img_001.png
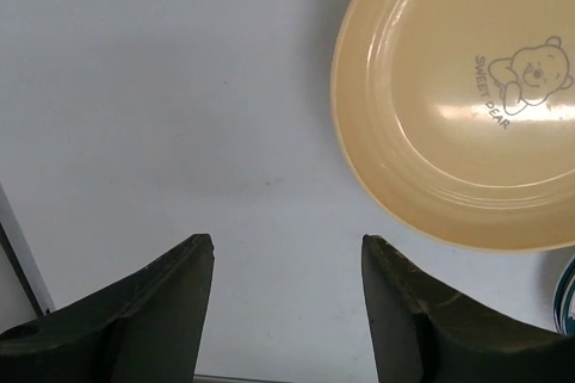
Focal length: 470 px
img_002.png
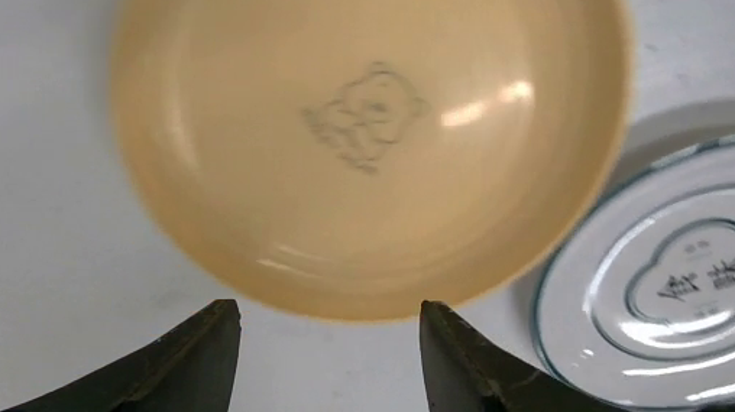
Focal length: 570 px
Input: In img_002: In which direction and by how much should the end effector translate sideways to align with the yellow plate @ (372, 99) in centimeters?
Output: Right 1.7 centimeters
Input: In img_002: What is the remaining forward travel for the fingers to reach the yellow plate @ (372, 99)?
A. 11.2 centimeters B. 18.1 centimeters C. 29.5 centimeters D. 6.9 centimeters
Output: A
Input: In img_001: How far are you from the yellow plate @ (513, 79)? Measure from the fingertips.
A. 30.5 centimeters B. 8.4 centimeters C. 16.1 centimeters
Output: C
